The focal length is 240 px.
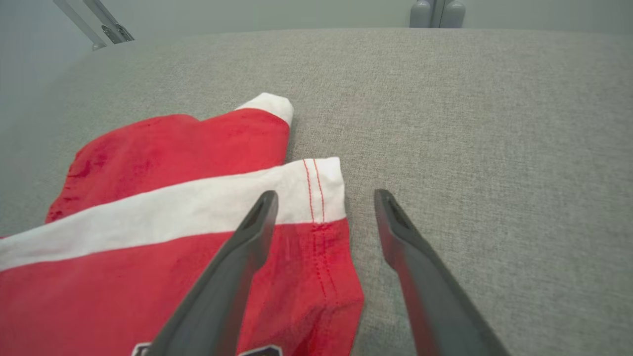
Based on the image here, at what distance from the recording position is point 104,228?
0.122 metres

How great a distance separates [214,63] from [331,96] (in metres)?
0.158

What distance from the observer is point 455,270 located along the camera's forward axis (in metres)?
0.124

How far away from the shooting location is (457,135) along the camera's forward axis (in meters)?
0.164

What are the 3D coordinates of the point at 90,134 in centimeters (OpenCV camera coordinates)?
(-23.8, -4.6, 24.8)

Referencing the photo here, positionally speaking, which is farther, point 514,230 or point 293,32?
point 293,32

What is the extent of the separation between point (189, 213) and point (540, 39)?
0.316 m

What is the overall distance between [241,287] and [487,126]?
0.181 m

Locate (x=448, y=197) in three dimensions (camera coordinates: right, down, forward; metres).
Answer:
(0.078, 0.012, 0.143)

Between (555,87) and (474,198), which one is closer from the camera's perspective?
(474,198)

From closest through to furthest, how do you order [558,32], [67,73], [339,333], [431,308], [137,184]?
[431,308], [339,333], [137,184], [558,32], [67,73]

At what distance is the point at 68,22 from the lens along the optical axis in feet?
2.209

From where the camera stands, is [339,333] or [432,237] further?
[432,237]

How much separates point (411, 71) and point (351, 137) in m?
0.088

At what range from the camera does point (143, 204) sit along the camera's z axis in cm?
12.6

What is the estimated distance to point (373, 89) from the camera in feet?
0.666

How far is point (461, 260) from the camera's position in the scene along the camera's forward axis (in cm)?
12.6

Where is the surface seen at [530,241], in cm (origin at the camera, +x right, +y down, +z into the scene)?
(11.2, 3.3, 12.4)

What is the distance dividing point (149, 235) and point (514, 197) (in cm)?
19.8

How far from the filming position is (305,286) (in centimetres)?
10.9

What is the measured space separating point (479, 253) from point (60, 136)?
40.7cm

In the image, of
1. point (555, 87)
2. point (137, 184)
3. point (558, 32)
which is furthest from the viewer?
point (558, 32)

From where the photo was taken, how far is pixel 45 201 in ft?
0.689
